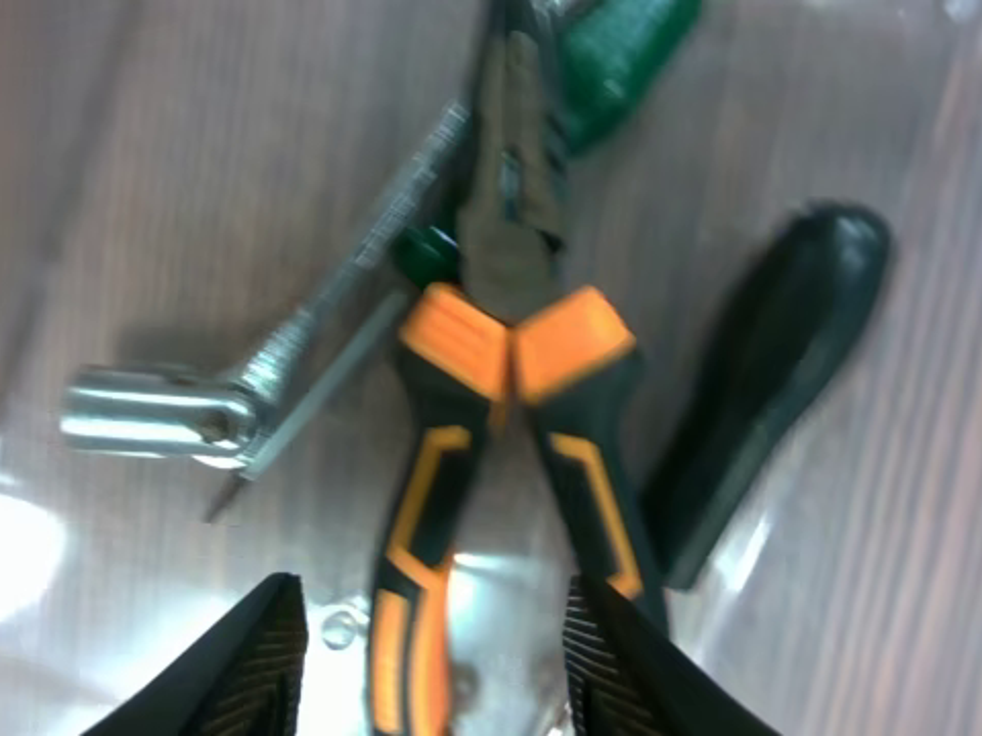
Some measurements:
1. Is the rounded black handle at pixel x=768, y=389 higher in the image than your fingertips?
yes
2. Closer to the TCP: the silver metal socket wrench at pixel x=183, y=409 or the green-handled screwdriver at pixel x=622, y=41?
silver metal socket wrench
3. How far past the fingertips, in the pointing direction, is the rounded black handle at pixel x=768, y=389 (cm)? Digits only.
3.7
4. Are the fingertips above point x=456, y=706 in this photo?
yes
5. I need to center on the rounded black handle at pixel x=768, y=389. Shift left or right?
right
